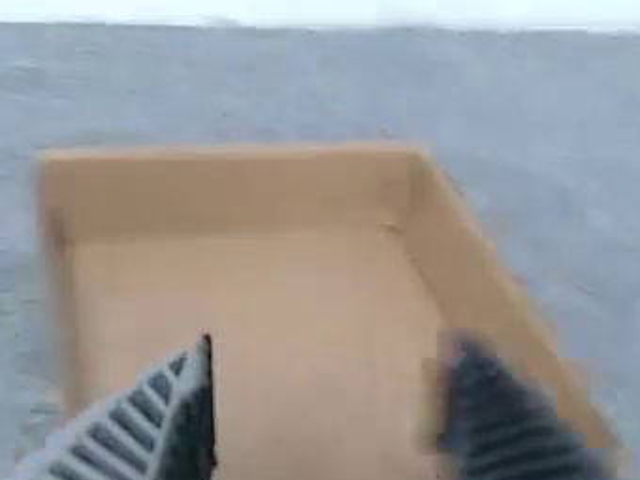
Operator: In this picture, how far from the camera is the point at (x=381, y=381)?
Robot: 0.304 m
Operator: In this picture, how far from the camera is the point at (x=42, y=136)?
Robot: 0.370 m
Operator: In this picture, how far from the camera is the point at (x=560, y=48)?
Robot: 0.524 m
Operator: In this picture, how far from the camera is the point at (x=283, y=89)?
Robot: 0.439 m
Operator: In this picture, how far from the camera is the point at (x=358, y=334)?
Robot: 0.318 m
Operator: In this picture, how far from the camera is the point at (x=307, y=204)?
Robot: 0.354 m
